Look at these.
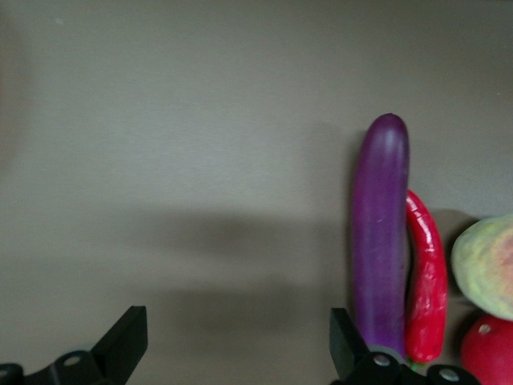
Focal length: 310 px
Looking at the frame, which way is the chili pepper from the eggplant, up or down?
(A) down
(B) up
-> (A) down
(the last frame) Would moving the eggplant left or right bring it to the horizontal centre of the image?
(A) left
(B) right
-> (A) left
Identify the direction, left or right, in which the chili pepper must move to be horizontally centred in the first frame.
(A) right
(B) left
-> (B) left
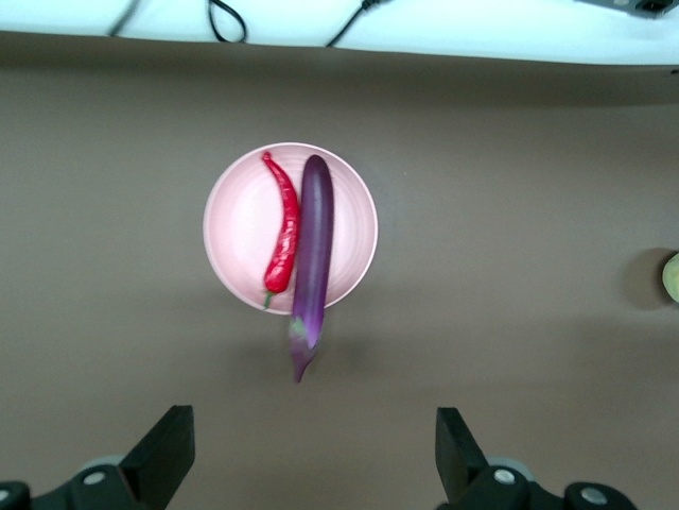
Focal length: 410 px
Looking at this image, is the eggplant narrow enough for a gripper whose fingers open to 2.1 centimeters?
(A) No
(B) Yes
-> (A) No
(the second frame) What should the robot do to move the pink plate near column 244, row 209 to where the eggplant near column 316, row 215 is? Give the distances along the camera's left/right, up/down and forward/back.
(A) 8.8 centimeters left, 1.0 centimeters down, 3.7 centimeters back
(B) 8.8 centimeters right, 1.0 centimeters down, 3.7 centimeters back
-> (B) 8.8 centimeters right, 1.0 centimeters down, 3.7 centimeters back
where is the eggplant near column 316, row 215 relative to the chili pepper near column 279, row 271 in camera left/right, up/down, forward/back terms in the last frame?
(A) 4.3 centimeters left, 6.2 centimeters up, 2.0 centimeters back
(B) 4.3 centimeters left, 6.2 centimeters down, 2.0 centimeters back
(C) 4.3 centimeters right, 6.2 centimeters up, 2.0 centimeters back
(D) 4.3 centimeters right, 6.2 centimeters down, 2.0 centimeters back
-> (C) 4.3 centimeters right, 6.2 centimeters up, 2.0 centimeters back
